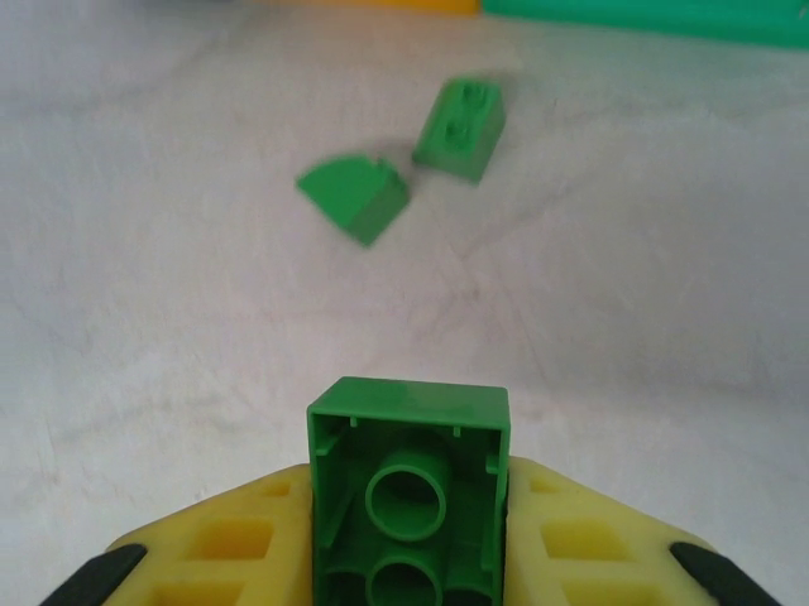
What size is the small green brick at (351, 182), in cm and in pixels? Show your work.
True size ≈ 3.7 cm
Opposite edges: (329, 160), (391, 222)
Apparent size = √((391 - 329)² + (222 - 160)²) = 88 px
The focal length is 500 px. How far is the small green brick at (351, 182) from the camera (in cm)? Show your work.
Distance = focal length × true size / apparent size = 500 × 3.7 / 88 = 21.0 cm
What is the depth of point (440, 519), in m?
0.076
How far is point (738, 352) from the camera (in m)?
0.179
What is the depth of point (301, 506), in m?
0.073
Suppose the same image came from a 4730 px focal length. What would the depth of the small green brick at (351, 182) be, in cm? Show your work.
Distance = focal length × true size / apparent size = 4730 × 3.7 / 88 = 198.9 cm
